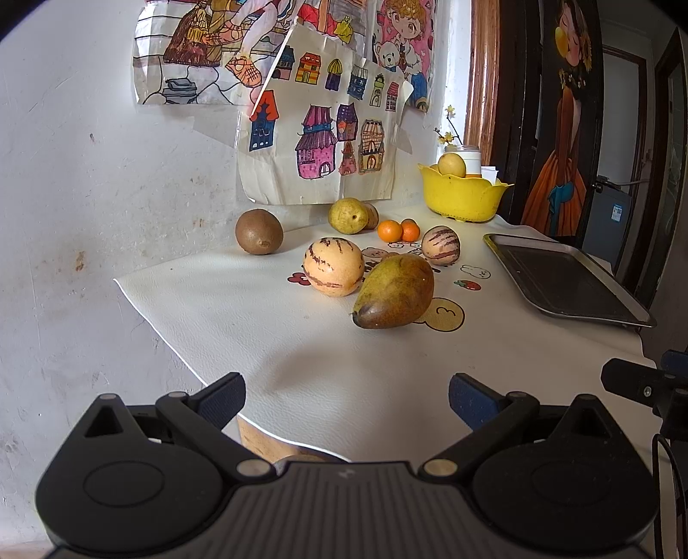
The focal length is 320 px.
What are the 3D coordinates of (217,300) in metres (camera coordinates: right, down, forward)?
(-0.111, 0.001, 0.258)

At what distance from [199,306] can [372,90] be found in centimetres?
46.7

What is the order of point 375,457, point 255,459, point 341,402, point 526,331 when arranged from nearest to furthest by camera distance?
point 255,459
point 375,457
point 341,402
point 526,331

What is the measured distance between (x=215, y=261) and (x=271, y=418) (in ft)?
0.742

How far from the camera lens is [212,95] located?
0.281m

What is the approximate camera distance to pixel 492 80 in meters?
0.589

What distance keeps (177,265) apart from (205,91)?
19.7 cm

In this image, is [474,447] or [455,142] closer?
[474,447]

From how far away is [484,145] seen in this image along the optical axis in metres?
0.674

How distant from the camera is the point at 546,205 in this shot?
39.71 inches

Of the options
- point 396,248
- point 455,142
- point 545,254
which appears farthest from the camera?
point 455,142

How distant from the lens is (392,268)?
229mm

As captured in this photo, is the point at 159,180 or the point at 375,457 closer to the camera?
the point at 375,457

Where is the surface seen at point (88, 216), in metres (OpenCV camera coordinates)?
(-0.252, -0.080, 0.227)

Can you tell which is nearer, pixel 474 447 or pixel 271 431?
pixel 474 447

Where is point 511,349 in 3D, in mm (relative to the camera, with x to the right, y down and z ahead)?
(134, 42, 233)

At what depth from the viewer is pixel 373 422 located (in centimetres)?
16.2

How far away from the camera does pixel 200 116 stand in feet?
0.928

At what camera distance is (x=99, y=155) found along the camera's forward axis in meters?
0.213

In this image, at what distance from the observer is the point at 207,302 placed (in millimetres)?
253

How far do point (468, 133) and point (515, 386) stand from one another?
0.709 meters

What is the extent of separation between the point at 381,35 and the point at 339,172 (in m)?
0.295

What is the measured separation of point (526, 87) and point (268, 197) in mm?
928
